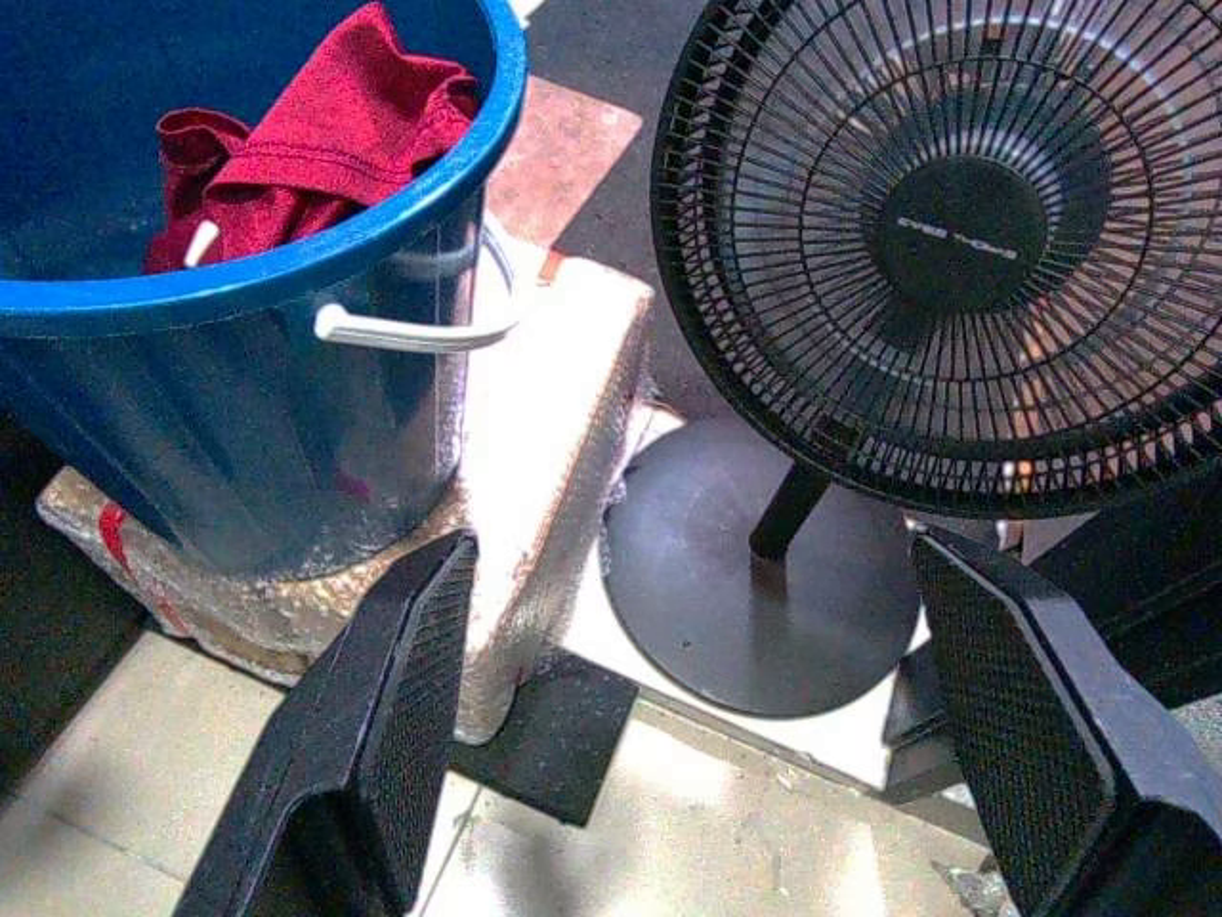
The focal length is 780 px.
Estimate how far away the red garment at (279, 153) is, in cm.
41.0
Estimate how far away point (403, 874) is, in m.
0.080
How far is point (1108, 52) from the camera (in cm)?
32.9
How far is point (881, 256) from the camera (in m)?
0.412
